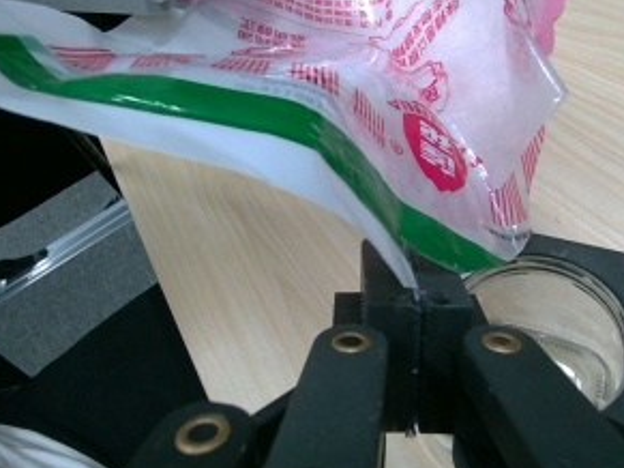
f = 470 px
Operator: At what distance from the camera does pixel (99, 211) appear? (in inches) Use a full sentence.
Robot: The estimated depth of pixel (99, 211) from the camera is 55.2in.
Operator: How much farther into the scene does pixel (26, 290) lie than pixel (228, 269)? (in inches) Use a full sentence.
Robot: The depth of pixel (26, 290) exceeds that of pixel (228, 269) by 39.6in.
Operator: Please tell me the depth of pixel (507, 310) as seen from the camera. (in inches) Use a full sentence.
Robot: The distance from the camera to pixel (507, 310) comes out to 6.5in.
